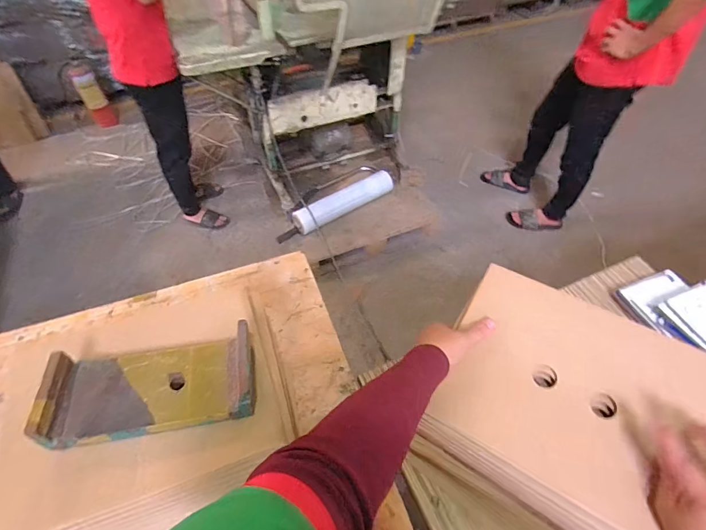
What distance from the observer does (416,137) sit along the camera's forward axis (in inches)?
104.63

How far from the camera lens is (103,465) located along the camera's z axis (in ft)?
1.406

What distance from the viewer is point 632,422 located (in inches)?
18.00

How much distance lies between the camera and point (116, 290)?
1.906 metres

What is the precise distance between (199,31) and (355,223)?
1066 mm

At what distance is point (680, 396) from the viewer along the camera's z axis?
0.451 metres

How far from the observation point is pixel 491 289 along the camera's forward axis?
552 mm

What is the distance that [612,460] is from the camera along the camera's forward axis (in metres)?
0.445

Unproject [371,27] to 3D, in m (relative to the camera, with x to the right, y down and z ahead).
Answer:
(0.072, -0.933, 1.525)

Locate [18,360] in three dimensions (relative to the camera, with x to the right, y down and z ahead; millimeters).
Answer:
(-647, 184, 751)

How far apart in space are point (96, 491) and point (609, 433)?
0.580 metres

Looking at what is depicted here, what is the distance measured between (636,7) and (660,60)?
0.590ft

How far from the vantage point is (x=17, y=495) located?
0.412m

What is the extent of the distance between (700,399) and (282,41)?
5.533 feet

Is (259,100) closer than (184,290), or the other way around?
(184,290)

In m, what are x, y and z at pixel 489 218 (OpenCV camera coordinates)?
(0.691, -0.235, 1.962)

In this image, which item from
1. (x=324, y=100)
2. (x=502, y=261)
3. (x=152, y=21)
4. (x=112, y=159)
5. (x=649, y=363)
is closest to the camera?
(x=649, y=363)

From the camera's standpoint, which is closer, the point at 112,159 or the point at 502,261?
the point at 502,261

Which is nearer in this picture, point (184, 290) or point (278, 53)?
point (184, 290)

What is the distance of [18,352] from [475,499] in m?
0.873

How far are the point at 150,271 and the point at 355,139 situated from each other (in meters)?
1.255

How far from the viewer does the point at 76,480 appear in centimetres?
42.1

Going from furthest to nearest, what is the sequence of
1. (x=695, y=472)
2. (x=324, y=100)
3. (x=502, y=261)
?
(x=502, y=261), (x=324, y=100), (x=695, y=472)
